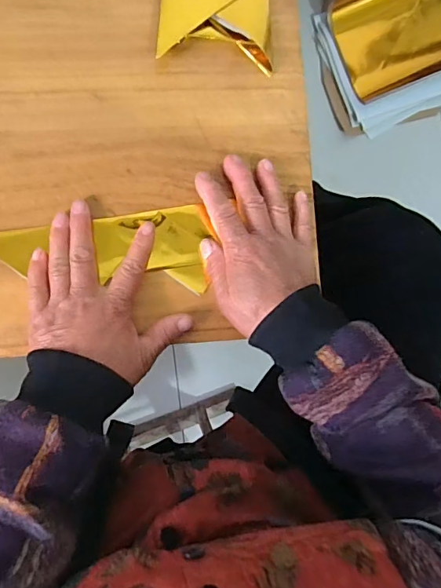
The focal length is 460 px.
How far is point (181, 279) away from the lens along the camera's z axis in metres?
0.384

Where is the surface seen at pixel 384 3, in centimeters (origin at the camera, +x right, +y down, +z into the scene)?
(31.6, -57.3, 90.4)

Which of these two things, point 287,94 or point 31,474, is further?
point 287,94

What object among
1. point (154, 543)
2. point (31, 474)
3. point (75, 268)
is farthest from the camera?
point (75, 268)

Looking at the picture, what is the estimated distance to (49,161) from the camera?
0.370 meters

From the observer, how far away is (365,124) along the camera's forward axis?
35.51 inches

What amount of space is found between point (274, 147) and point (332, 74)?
60.4 centimetres

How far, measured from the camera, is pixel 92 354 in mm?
330

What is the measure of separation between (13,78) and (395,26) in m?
0.825

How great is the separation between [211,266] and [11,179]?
17.9 centimetres

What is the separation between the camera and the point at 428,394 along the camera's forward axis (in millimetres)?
336

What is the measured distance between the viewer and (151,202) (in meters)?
0.384

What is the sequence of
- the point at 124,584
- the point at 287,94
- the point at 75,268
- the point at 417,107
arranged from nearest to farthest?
1. the point at 124,584
2. the point at 75,268
3. the point at 287,94
4. the point at 417,107

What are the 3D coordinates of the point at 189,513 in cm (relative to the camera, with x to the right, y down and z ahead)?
(-2.3, 15.0, 32.8)

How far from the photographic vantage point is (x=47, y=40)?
37.4 centimetres

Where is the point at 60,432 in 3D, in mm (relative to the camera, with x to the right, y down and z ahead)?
(-101, 85, 286)

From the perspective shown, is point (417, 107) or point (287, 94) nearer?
point (287, 94)

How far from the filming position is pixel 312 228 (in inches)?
15.77

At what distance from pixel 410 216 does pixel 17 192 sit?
1.204 ft

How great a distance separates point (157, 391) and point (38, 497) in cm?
56.7

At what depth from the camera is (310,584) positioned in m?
0.235

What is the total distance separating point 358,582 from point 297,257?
21.7 centimetres

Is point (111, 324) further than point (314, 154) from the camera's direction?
No
